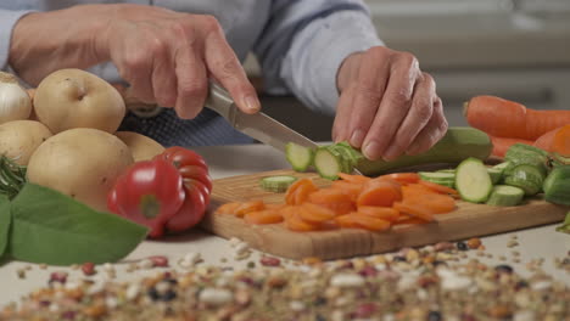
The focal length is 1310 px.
the red tomato at pixel (x=191, y=186) depth (metres): 1.24
the potato at pixel (x=80, y=164) range from camera (metres): 1.23
estimated 3D distance, the knife at pixel (x=252, y=122) to the red tomato at pixel (x=191, y=186) (metres): 0.22
distance between pixel (x=80, y=58) and the potato at pixel (x=80, y=164) (metres): 0.30
pixel (x=325, y=67) or the knife at pixel (x=252, y=122) nearer camera: knife at pixel (x=252, y=122)
camera range to pixel (x=352, y=141) (metres): 1.45
